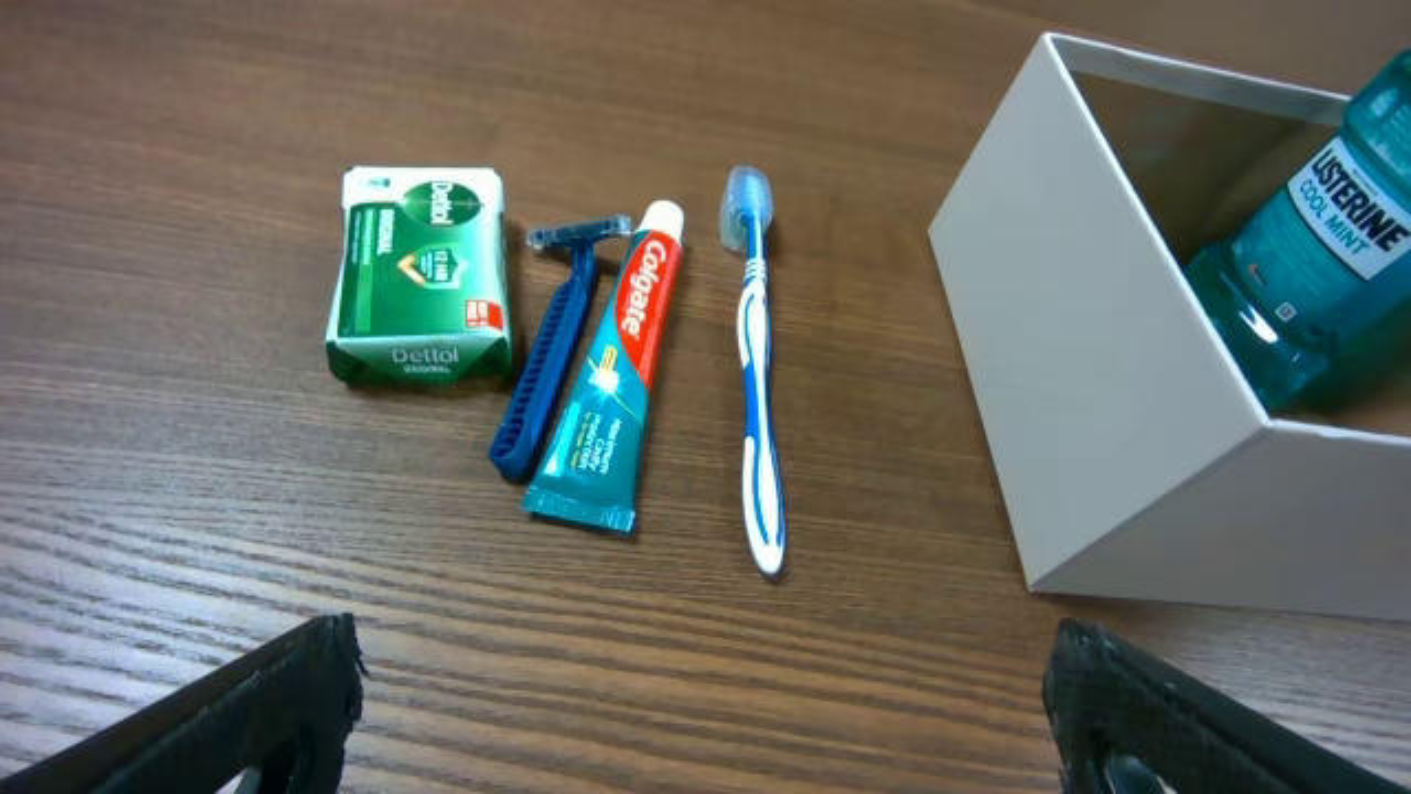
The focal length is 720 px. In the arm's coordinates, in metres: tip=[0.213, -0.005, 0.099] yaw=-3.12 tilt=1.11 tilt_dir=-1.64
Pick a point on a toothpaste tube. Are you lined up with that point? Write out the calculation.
Toothpaste tube: at (585, 481)
Going straight down, the gripper lands at: (616, 789)
Offset right in the picture ≈ -0.018 m
Offset up in the picture ≈ 0.085 m
Picture right, in the arm's axes = (cos(yaw), sin(yaw)) = (cos(-3.12), sin(-3.12)) = (-1.000, -0.022)
Picture up, in the arm's axes = (-sin(yaw), cos(yaw)) = (0.022, -1.000)
Move = offset right · picture right + offset up · picture up = -0.018 · (-1.000, -0.022) + 0.085 · (0.022, -1.000) = (0.020, -0.085) m
Target = tip + move = (0.213, -0.005) + (0.020, -0.085) = (0.233, -0.090) m
Length of the move = √(0.020² + (-0.085)²) = 0.087 m
Lined up (within 0.02 m)? 0.087 ≥ 0.02, so no
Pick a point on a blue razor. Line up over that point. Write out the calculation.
Blue razor: at (516, 444)
Going straight down, the gripper lands at: (616, 789)
Offset right in the picture ≈ -0.041 m
Offset up in the picture ≈ 0.096 m
Picture right, in the arm's axes = (cos(yaw), sin(yaw)) = (cos(-3.12), sin(-3.12)) = (-1.000, -0.022)
Picture up, in the arm's axes = (-sin(yaw), cos(yaw)) = (0.022, -1.000)
Move = offset right · picture right + offset up · picture up = -0.041 · (-1.000, -0.022) + 0.096 · (0.022, -1.000) = (0.043, -0.095) m
Target = tip + move = (0.213, -0.005) + (0.043, -0.095) = (0.256, -0.100) m
Length of the move = √(0.043² + (-0.095)²) = 0.104 m
Lined up already (within 0.02 m)? 0.104 ≥ 0.02, so no
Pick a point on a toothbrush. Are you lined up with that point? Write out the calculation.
Toothbrush: at (746, 206)
Going straight down, the gripper lands at: (616, 789)
Offset right in the picture ≈ 0.034 m
Offset up in the picture ≈ 0.219 m
Picture right, in the arm's axes = (cos(yaw), sin(yaw)) = (cos(-3.12), sin(-3.12)) = (-1.000, -0.022)
Picture up, in the arm's axes = (-sin(yaw), cos(yaw)) = (0.022, -1.000)
Move = offset right · picture right + offset up · picture up = 0.034 · (-1.000, -0.022) + 0.219 · (0.022, -1.000) = (-0.029, -0.220) m
Target = tip + move = (0.213, -0.005) + (-0.029, -0.220) = (0.184, -0.225) m
Length of the move = √((-0.029)² + (-0.220)²) = 0.222 m
Lined up (within 0.02 m)? 0.222 ≥ 0.02, so no
